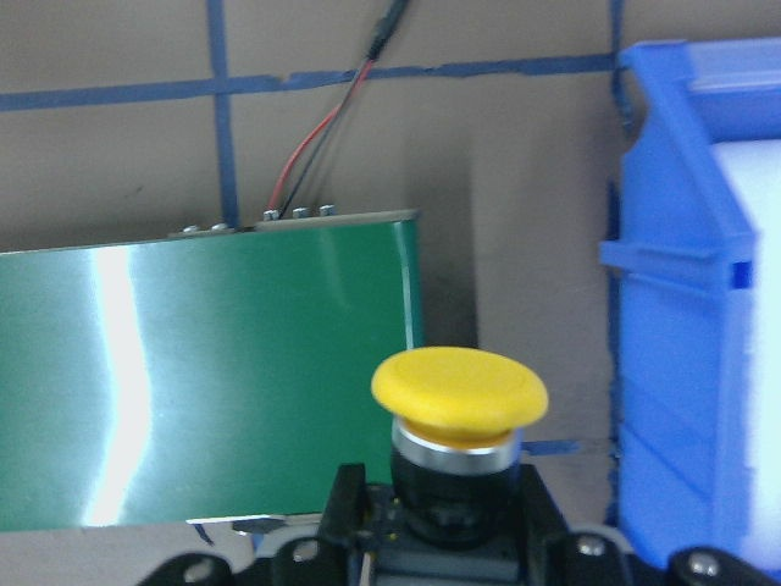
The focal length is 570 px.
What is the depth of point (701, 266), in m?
0.236
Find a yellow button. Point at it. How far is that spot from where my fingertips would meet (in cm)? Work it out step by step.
Where the fingertips would meet: pixel (434, 497), depth ≈ 16.0 cm
Yellow button: pixel (459, 396), depth ≈ 13.2 cm
Ahead = object depth - fingertip depth = 13.2 - 16.0 = -2.8 cm
Right of the fingertips ≈ 0.4 cm
Down from the fingertips ≈ -3.4 cm
Total distance = √(ahead² + right² + down²) = √((-2.8)² + 0.4² + (-3.4)²) = 4.4 cm
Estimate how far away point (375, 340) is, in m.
0.292
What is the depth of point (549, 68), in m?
0.339
